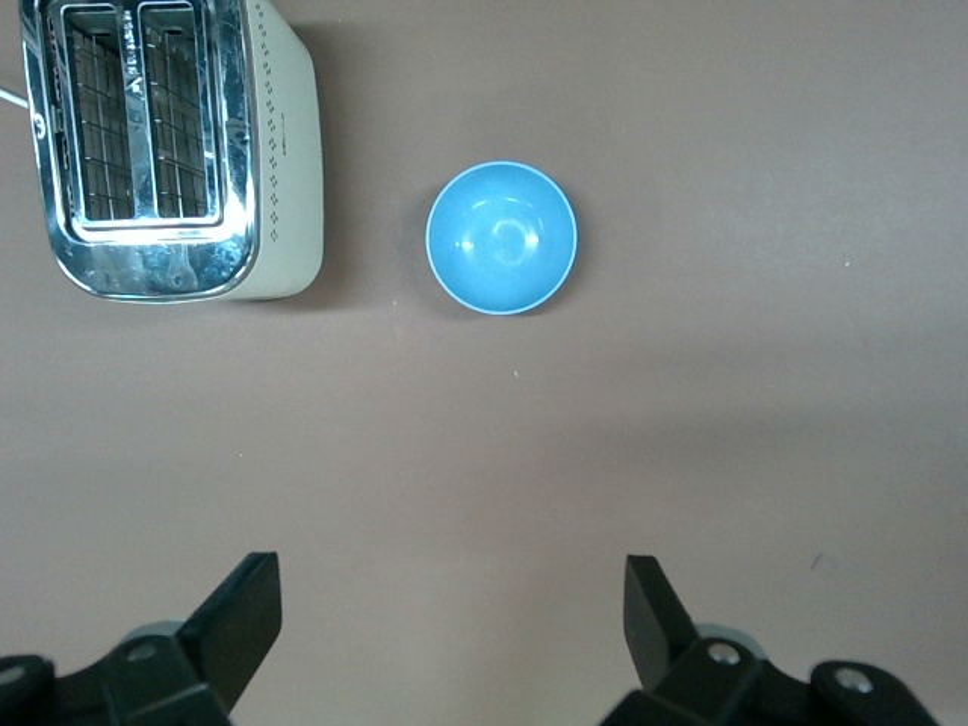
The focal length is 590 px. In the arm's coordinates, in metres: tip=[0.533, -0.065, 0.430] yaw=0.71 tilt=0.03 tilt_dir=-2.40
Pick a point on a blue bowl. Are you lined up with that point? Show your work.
Blue bowl: at (502, 230)
Where the gripper would land: (490, 392)
Offset right in the image ≈ 0.015 m
Offset up in the image ≈ 0.159 m
Image right, in the arm's axes = (cos(yaw), sin(yaw)) = (cos(0.71), sin(0.71)) = (0.758, 0.652)
Image up, in the arm's axes = (-sin(yaw), cos(yaw)) = (-0.652, 0.758)
Move = offset right * image right + offset up * image up = 0.015 * (0.758, 0.652) + 0.159 * (-0.652, 0.758) = (-0.092, 0.130) m
Target = tip + move = (0.533, -0.065) + (-0.092, 0.130) = (0.441, 0.065) m
Length of the move = sqrt((-0.092)^2 + 0.130^2) = 0.159 m
Lined up (within 0.02 m)? 0.159 >= 0.02, so no
